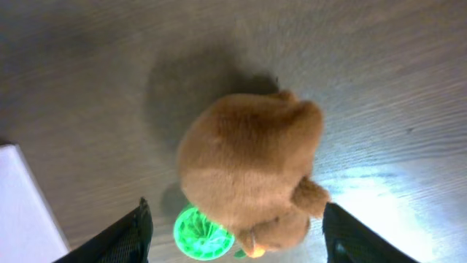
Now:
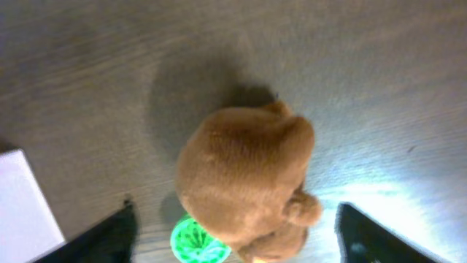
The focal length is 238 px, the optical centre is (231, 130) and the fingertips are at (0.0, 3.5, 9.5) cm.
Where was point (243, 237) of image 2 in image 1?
[245, 220]
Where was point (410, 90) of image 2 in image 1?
[408, 69]
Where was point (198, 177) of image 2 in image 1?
[202, 158]
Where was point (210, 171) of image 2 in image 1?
[216, 154]
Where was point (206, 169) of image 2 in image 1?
[212, 151]
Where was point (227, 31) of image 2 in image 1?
[224, 17]
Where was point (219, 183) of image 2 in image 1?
[224, 167]
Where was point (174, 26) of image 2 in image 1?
[171, 13]
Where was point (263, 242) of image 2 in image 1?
[266, 227]
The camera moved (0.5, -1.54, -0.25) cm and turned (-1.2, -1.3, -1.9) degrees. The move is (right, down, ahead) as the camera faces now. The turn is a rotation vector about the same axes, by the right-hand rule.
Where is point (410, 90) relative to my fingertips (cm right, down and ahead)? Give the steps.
In image 1: (408, 69)
Lens distortion: small
Corrected for the turn = (408, 69) rotated by (1.2, 1.3, 1.9) degrees = (420, 69)
Disparity in y = 69 − 90 = -21 px
Pixels from centre = 69 − 130 = -61 px
Depth = (focal length × move down − pixels from centre × move ahead) ÷ disparity = (238 × (-1.54) − (-61) × (-0.25)) ÷ (-21) = (-366.52 − 15.25) ÷ (-21) = -381.77 ÷ (-21) = 18.2 cm
Right of the camera ≈ 13.9 cm
Down from the camera ≈ -3.1 cm
From the fingertips = (right, down, depth) − fingertips = (13.9, -3.1, 18.2) − (0.0, 3.5, 9.5) = (13.9, -6.6, 8.7) cm
Between the fingers? no
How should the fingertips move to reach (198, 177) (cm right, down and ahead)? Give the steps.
In image 1: (202, 158)
Lens distortion: small
Corrected for the turn = (202, 158) rotated by (1.2, 1.3, 1.9) degrees = (207, 152)
Disparity in y = 152 − 177 = -25 px
Pixels from centre = 152 − 130 = 22 px
Depth = (focal length × move down − pixels from centre × move ahead) ÷ disparity = (238 × (-1.54) − 22 × (-0.25)) ÷ (-25) = (-366.52 − (-5.5)) ÷ (-25) = -361.02 ÷ (-25) = 14.4 cm
Right of the camera = (x − centre x) × depth ÷ focal length = (198 − 231) × 14.4 ÷ 238 = -2.0 cm
Down from the camera = (y − centre y) × depth ÷ focal length = (177 − 130) × 14.4 ÷ 238 = 2.8 cm
From the fingertips = (right, down, depth) − fingertips = (-2.0, 2.8, 14.4) − (0.0, 3.5, 9.5) = (-2.0, -0.7, 4.9) cm
Between the fingers? no
